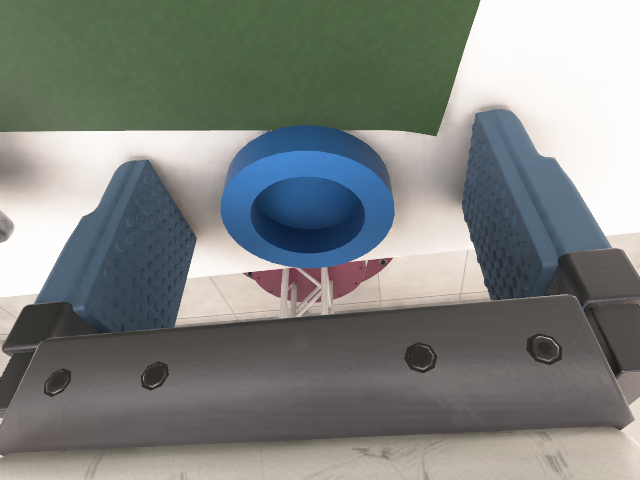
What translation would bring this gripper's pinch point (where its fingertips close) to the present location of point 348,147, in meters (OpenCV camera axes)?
(0.009, -0.008, -0.019)

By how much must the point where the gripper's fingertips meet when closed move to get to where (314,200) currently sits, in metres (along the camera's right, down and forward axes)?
(0.000, 0.005, 0.006)

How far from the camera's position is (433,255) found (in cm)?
136.3

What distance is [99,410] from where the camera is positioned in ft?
0.21

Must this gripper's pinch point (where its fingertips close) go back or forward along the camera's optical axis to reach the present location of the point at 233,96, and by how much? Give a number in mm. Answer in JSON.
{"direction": "back", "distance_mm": 24}

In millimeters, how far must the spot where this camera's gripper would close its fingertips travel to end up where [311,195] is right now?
5

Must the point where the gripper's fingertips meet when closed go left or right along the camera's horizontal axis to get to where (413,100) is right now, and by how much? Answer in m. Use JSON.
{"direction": "right", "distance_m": 0.026}

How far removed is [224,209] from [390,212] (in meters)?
0.05

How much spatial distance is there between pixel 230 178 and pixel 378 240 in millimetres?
52

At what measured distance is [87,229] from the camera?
10.4cm

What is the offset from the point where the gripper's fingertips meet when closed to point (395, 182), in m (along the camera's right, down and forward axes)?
(0.026, -0.001, 0.001)

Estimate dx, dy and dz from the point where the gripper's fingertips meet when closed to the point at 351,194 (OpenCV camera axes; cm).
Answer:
(1.2, 0.3, 0.4)

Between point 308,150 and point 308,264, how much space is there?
51 millimetres

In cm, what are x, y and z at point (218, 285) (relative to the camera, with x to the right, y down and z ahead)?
(-37.5, 16.8, 149.8)

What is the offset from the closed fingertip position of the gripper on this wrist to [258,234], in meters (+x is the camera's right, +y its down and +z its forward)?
(-0.019, 0.016, 0.003)

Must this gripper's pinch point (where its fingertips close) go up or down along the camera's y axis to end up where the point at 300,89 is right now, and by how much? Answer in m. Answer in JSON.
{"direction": "up", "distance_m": 0.021}

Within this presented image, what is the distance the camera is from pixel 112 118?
0.11m

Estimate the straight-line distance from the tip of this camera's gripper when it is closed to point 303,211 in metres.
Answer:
0.01

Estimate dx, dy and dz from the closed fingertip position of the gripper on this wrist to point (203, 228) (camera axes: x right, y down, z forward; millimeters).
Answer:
(-41, 14, 18)

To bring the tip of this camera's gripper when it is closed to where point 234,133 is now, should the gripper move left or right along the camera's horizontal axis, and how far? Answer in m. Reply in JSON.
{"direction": "left", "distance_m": 0.023}
